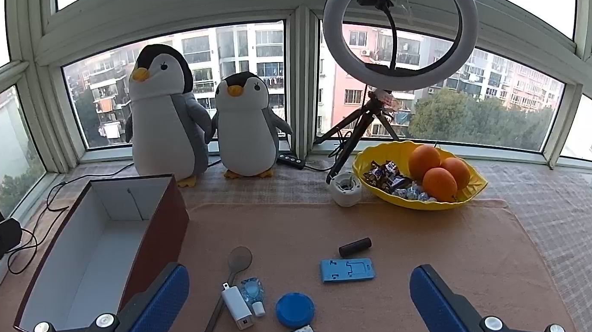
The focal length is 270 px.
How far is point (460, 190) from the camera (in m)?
0.483
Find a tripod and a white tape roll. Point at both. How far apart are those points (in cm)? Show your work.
Tripod: pixel (362, 129), depth ≈ 50.4 cm
White tape roll: pixel (345, 189), depth ≈ 47.9 cm
Offset in the image plane ≈ 12.6 cm
Depth offset = 50.4 − 47.9 = 2.5 cm
Distance = √(offset in the image plane² + depth offset²) = √(12.6² + 2.5²) = 12.8 cm
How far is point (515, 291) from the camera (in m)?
0.310
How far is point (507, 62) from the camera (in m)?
0.499
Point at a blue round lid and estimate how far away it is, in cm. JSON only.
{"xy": [295, 309], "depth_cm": 31.4}
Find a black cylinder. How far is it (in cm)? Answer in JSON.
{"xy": [354, 247], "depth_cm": 39.5}
